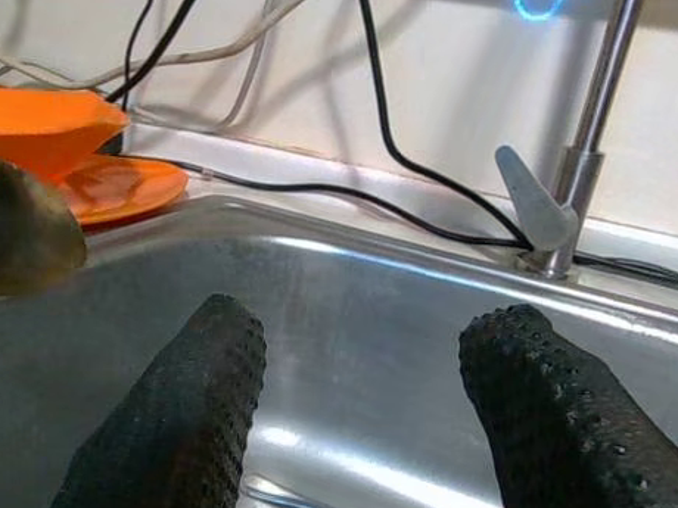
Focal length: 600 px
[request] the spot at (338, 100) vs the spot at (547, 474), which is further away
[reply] spot at (338, 100)
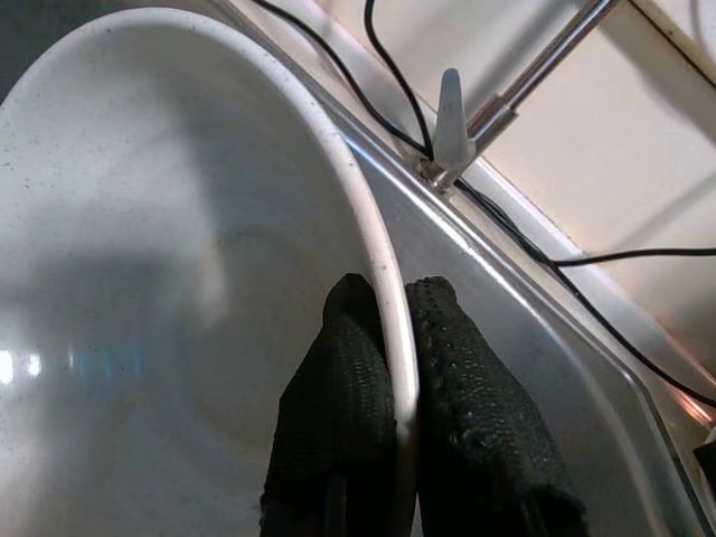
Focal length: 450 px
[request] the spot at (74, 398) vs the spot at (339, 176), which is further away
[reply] spot at (74, 398)
